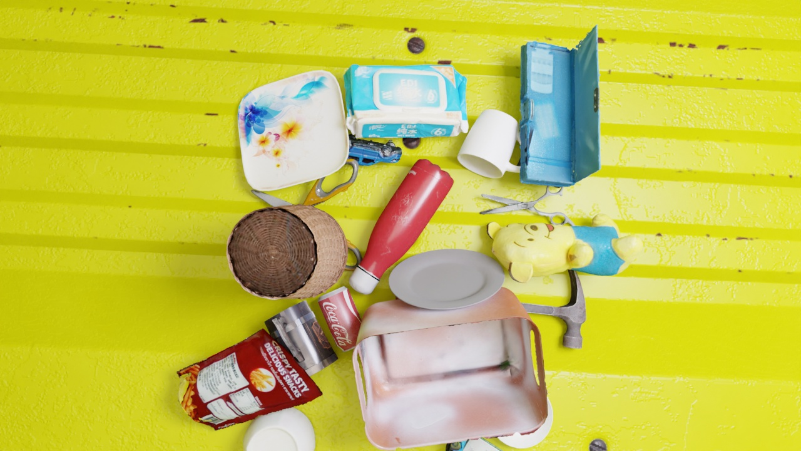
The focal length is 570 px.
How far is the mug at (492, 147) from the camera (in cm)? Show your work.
Opposite edges: (488, 109), (488, 177)
Actual span across the line of sight ~ 11.2 cm
Apparent span = 177 - 109 = 68 px
Distance = focal length * actual span / apparent span = 570 * 11.2 / 68 = 93.9 cm
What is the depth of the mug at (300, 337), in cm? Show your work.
Opposite edges: (284, 309), (319, 371)
Actual span across the line of sight ~ 11.0 cm
Apparent span = sqrt((319 - 284)**2 + (371 - 309)**2) = 71 px
Distance = focal length * actual span / apparent span = 570 * 11.0 / 71 = 88.3 cm
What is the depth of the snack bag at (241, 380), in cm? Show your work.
Opposite edges: (185, 412), (294, 357)
Actual span across the line of sight ~ 18.5 cm
Apparent span = sqrt((294 - 185)**2 + (412 - 357)**2) = 122 px
Distance = focal length * actual span / apparent span = 570 * 18.5 / 122 = 86.4 cm
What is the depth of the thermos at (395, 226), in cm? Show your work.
Opposite edges: (438, 165), (356, 291)
Actual span across the line of sight ~ 24.5 cm
Apparent span = sqrt((438 - 356)**2 + (291 - 165)**2) = 150 px
Distance = focal length * actual span / apparent span = 570 * 24.5 / 150 = 93.1 cm
